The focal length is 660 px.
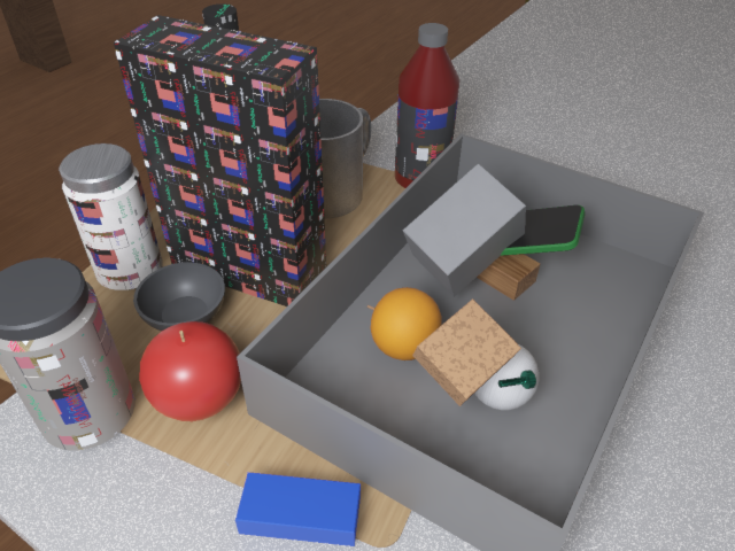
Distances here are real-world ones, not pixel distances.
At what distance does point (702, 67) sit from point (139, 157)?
1863mm

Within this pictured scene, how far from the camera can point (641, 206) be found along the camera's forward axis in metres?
0.664

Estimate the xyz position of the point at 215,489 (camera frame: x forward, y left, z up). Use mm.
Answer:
(506, 116, -164)

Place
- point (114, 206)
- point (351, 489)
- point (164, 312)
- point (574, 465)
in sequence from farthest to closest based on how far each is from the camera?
point (164, 312)
point (114, 206)
point (574, 465)
point (351, 489)

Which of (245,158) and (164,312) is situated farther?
(164,312)

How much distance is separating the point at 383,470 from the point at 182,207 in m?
0.302

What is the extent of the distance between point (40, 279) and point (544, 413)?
40.2 cm

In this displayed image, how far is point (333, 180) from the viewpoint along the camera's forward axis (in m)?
0.709

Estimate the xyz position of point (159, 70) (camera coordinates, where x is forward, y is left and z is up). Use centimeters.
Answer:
(51.3, 16.1, 15.9)

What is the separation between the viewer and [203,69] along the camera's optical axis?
494 mm

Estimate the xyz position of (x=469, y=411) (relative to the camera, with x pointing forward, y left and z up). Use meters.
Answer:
(0.554, -0.085, -0.114)

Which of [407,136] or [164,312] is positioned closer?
[164,312]

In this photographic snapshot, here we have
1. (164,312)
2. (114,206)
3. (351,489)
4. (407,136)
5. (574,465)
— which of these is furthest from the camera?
(407,136)

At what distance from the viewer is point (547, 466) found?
517 mm

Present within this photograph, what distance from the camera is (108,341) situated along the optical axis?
49.2 cm

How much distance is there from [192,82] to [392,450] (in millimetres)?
312

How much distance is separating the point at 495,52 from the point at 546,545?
0.834 metres

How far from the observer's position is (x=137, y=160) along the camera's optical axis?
7.629 ft

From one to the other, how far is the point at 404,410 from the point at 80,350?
0.256 metres

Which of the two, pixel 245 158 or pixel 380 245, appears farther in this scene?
pixel 380 245

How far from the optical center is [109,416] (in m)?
0.515

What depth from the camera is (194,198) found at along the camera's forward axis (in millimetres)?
593

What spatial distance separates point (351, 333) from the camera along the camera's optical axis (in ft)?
2.019
